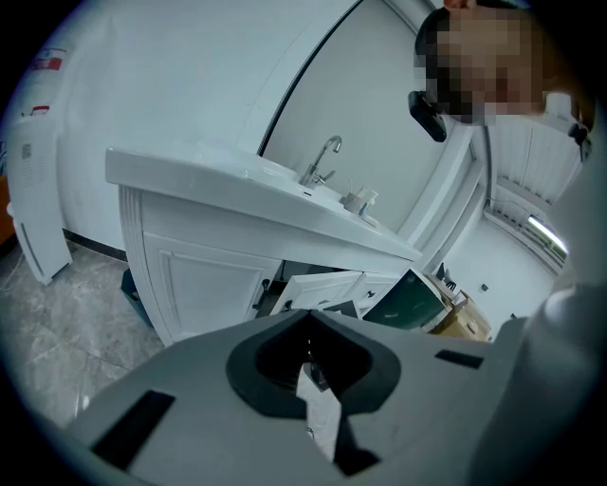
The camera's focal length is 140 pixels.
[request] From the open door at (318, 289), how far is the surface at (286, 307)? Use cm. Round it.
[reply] My estimate is 10 centimeters.
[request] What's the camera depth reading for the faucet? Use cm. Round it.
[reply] Looks like 62 centimeters.
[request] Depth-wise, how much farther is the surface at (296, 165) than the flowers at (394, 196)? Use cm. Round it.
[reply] I can't tell, because I don't see any flowers.
